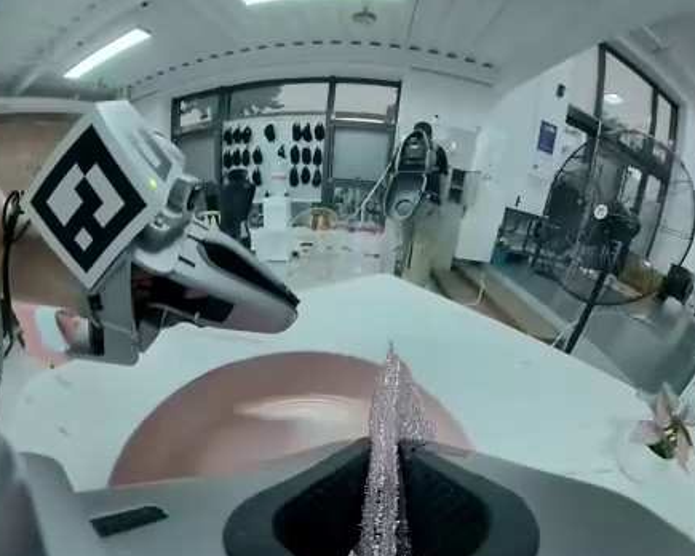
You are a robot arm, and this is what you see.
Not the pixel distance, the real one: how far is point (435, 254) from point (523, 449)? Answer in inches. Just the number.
118.7

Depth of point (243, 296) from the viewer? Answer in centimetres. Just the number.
16.5

